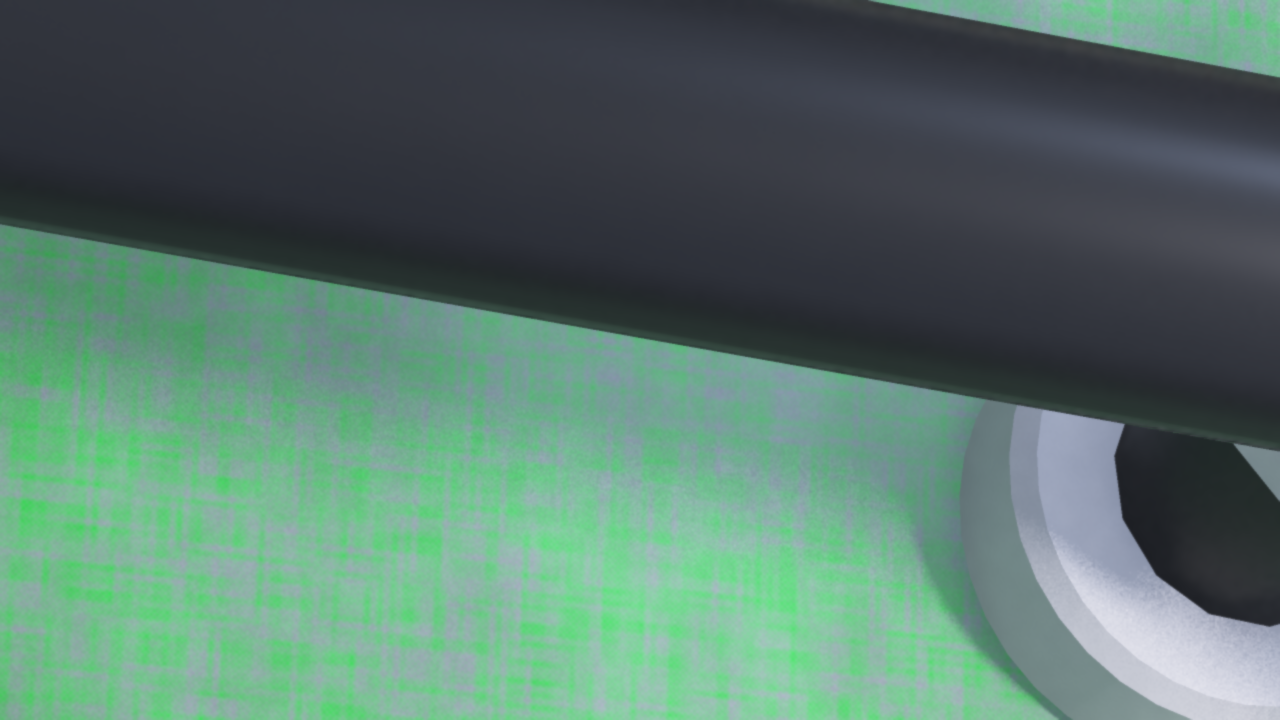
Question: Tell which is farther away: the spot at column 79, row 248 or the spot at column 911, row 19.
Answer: The spot at column 79, row 248

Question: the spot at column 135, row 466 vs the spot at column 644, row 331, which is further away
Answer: The spot at column 135, row 466

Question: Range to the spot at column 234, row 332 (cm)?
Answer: 94.8 cm

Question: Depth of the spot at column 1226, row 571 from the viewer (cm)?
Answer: 93.2 cm

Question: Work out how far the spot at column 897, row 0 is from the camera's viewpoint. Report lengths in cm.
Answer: 101.0 cm

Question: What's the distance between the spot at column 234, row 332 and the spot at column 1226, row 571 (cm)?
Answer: 18.9 cm

